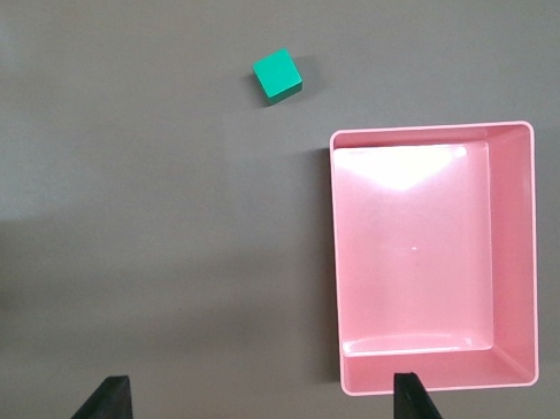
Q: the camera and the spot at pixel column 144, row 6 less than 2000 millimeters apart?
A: Yes
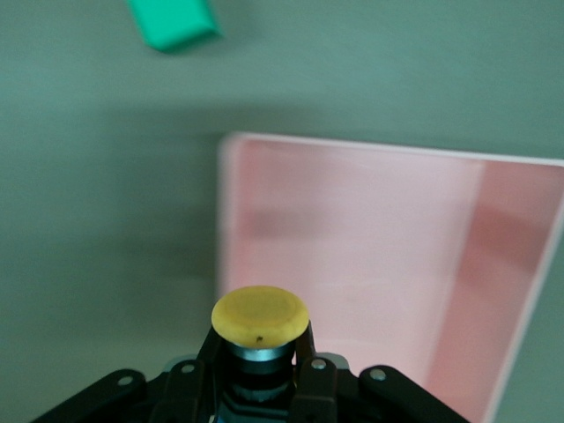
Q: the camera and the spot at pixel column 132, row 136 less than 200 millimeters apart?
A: No
